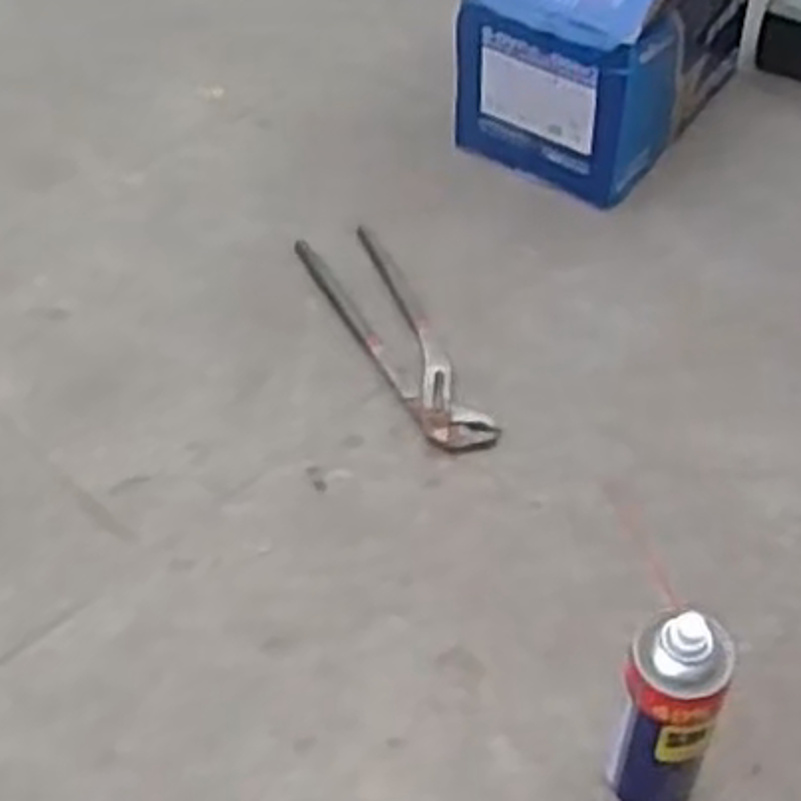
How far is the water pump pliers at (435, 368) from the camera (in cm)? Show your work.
Edge pixels: (303, 239), (452, 453)
Physical size across the line of sight ≈ 23.4 cm
Apparent size = √((452 − 303)² + (453 − 239)²) = 261 px
Focal length ≈ 1360 px
Distance = focal length × physical size / apparent size = 1360 × 23.4 / 261 = 121.9 cm
